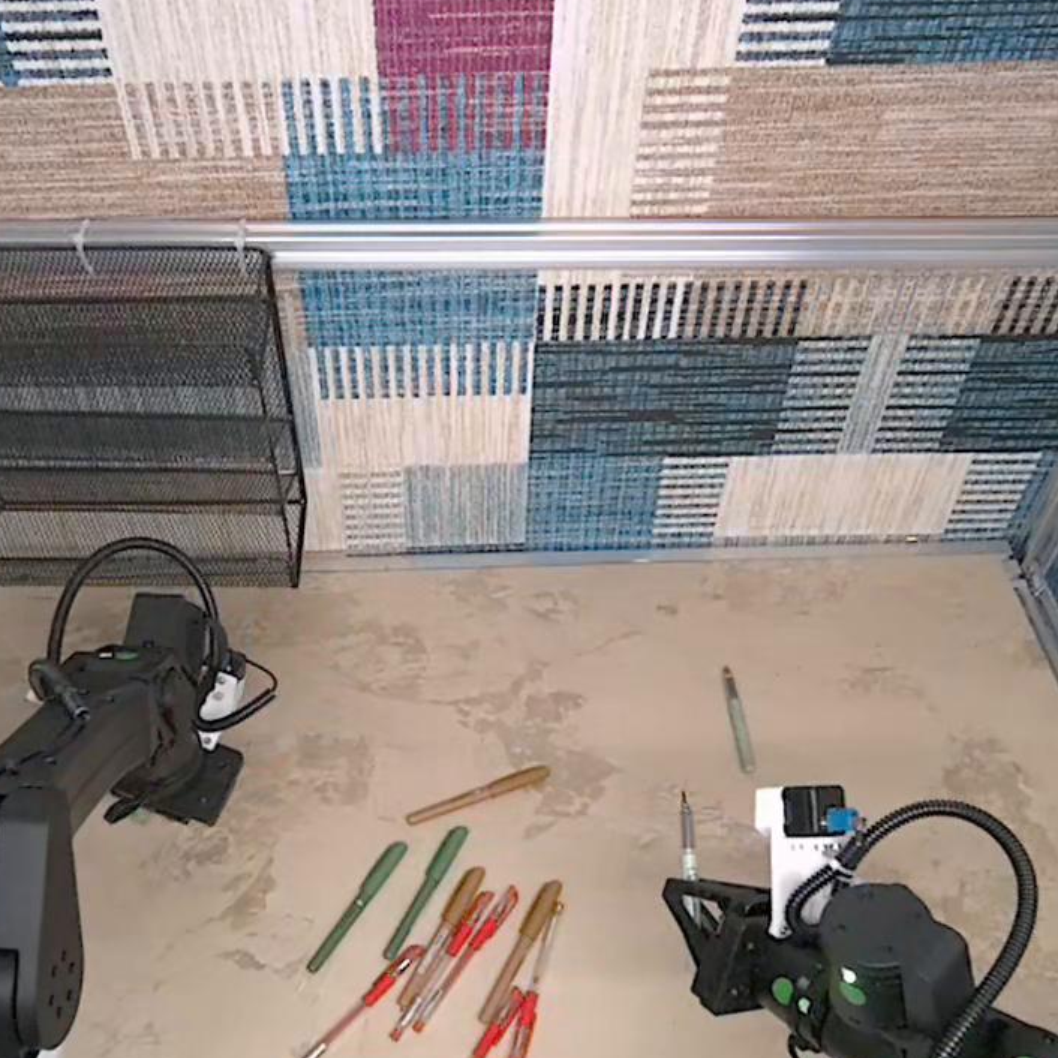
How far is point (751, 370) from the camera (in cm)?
109.7
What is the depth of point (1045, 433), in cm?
115.3
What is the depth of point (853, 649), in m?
1.155
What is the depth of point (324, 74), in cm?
86.4
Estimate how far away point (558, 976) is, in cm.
93.4
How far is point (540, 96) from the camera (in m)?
0.884
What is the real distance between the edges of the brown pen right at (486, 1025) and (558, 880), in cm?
13.5
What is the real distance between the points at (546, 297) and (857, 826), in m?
0.581
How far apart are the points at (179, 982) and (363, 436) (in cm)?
55.1
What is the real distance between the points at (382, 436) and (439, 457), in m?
0.063
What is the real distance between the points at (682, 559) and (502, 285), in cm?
38.6
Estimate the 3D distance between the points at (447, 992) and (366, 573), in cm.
49.3
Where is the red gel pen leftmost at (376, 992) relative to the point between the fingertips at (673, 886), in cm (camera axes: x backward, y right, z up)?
-13.9, -21.4, -11.3
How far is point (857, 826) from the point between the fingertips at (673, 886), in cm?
15.4
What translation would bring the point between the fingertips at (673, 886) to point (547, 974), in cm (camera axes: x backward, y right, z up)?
-14.9, -7.4, -10.1
